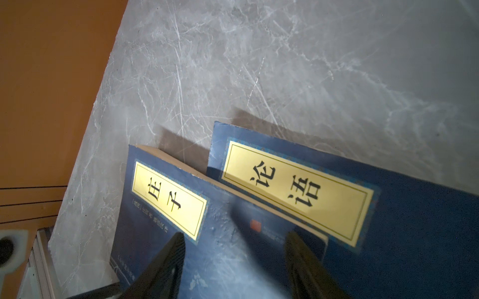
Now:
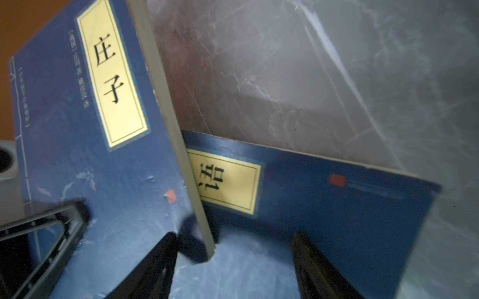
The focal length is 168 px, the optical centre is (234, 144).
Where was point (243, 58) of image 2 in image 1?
[340, 37]
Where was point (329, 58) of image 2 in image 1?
out of view
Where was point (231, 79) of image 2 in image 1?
[319, 63]
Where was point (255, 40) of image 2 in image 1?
[361, 14]
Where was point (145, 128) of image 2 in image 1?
moved
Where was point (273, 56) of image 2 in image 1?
[395, 33]
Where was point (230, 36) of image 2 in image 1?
[320, 11]
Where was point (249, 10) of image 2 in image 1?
out of view
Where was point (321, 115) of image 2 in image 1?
out of view
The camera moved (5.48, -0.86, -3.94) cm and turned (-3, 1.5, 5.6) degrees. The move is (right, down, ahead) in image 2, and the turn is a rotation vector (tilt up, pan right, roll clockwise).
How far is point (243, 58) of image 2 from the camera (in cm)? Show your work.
Same point in image 1: (340, 37)
Lens distortion: small, but non-square pixels can throw off triangulation
Estimated depth ~ 15.3 cm
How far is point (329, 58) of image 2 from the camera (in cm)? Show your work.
Same point in image 1: out of view, so can't triangulate
Estimated depth ~ 11.9 cm
